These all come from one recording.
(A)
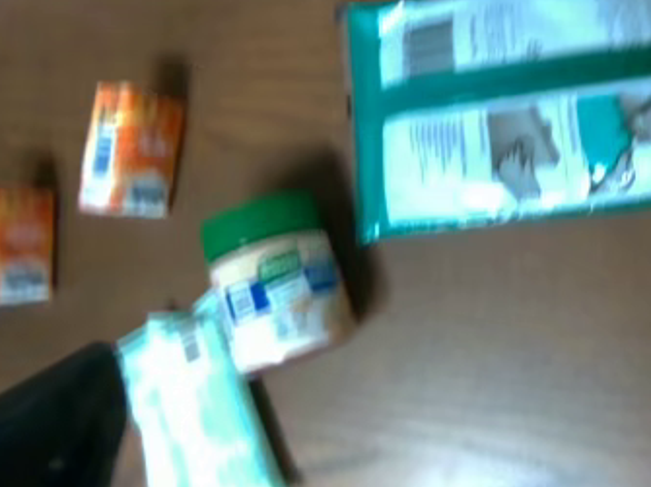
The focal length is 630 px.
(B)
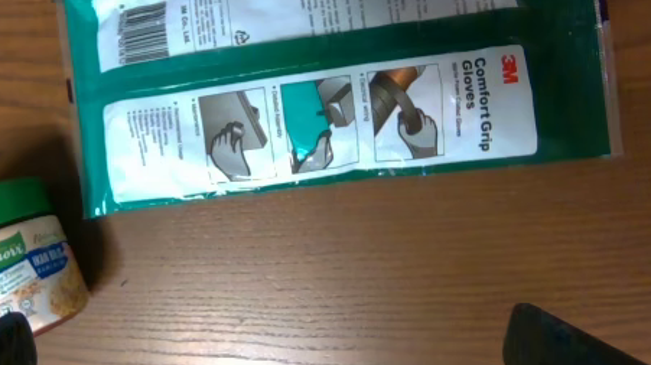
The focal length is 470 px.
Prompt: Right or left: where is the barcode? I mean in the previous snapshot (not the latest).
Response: Right

